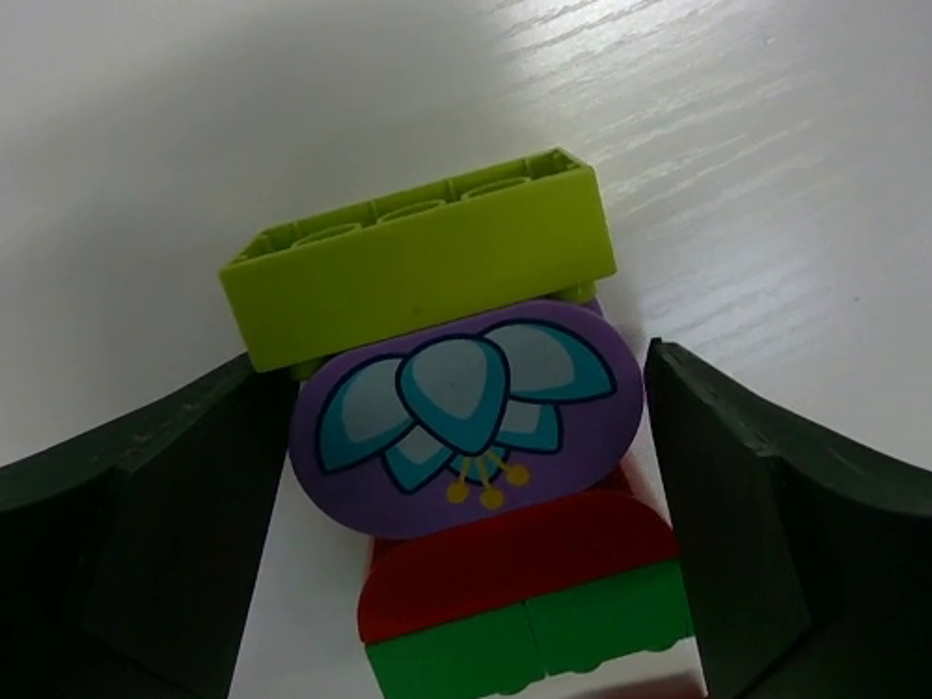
If a scanner moves across this frame right to left, which of the green brick at x=603, y=619 or the yellow-green brick at x=446, y=250 gets scanned earlier?
the green brick
Would it be wrong to deny that the yellow-green brick at x=446, y=250 is to the left of the green brick at x=603, y=619, from the camera's perspective?
yes
Scanning this photo from top to bottom, which of the green brick at x=603, y=619 or the yellow-green brick at x=446, y=250 do you reach last?
the green brick
